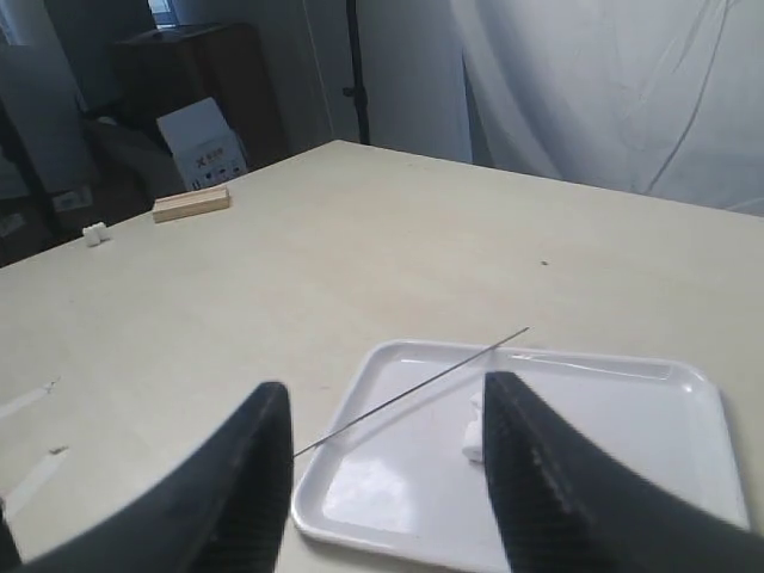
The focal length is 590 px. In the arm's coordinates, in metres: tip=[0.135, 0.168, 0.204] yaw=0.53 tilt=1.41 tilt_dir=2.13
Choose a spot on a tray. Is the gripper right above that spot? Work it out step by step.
Tray: pixel (654, 430)
Where the gripper would land: below the image
Error right in the image ~ 0.152 m
Error up in the image ~ 0.197 m
Image right, in the arm's axes = (cos(yaw), sin(yaw)) = (cos(0.53), sin(0.53)) = (0.863, 0.506)
Image up, in the arm's axes = (-sin(yaw), cos(yaw)) = (-0.506, 0.863)
Move = error right * image right + error up * image up = 0.152 * (0.863, 0.506) + 0.197 * (-0.506, 0.863) = (0.031, 0.247) m
Target = tip + move = (0.135, 0.168) + (0.031, 0.247) = (0.166, 0.415) m
Length of the move = sqrt(0.031**2 + 0.247**2) = 0.249 m
Lined up (within 0.02 m)? 0.249 >= 0.02, so no
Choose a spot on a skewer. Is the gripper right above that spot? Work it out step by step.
Skewer: pixel (430, 380)
Where the gripper would land: below the image
Error right in the image ~ 0.009 m
Error up in the image ~ 0.276 m
Image right, in the arm's axes = (cos(yaw), sin(yaw)) = (cos(0.53), sin(0.53)) = (0.863, 0.506)
Image up, in the arm's axes = (-sin(yaw), cos(yaw)) = (-0.506, 0.863)
Move = error right * image right + error up * image up = 0.009 * (0.863, 0.506) + 0.276 * (-0.506, 0.863) = (-0.132, 0.243) m
Target = tip + move = (0.135, 0.168) + (-0.132, 0.243) = (0.003, 0.411) m
Length of the move = sqrt((-0.132)**2 + 0.243**2) = 0.277 m
Lined up (within 0.02 m)? 0.277 >= 0.02, so no
